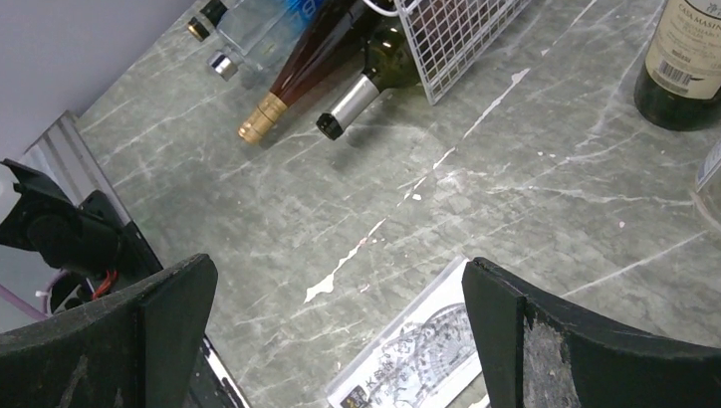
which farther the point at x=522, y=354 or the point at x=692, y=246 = The point at x=692, y=246
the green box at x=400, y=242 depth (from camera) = Not in view
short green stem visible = N
